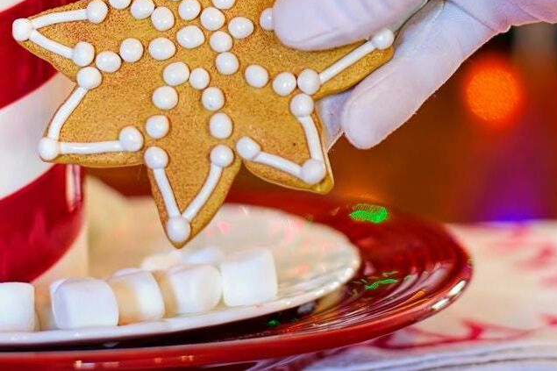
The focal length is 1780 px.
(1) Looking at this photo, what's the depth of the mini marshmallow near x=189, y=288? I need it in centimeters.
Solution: Around 37.7cm
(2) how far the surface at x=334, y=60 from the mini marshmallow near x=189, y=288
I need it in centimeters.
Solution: Around 5.7cm
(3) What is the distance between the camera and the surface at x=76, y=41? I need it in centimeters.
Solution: Around 37.4cm
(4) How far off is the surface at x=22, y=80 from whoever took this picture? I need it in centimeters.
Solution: Around 38.3cm
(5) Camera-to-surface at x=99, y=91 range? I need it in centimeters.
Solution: Around 37.4cm
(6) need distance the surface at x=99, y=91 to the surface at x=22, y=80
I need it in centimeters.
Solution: Around 2.1cm
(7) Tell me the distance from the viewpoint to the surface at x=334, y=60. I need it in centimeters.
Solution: Around 37.5cm
